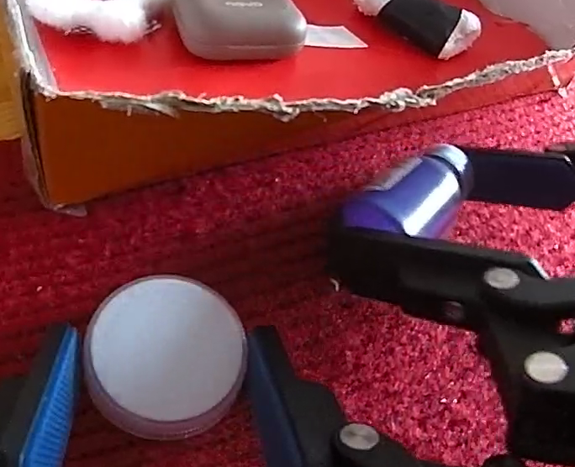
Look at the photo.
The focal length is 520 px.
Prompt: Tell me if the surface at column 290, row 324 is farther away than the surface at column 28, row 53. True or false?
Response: True.

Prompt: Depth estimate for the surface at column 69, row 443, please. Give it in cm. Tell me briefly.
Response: Roughly 10.4 cm.

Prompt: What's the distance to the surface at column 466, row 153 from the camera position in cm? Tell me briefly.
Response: Looks like 16.1 cm.

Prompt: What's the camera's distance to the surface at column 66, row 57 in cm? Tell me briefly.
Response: Approximately 16.4 cm.

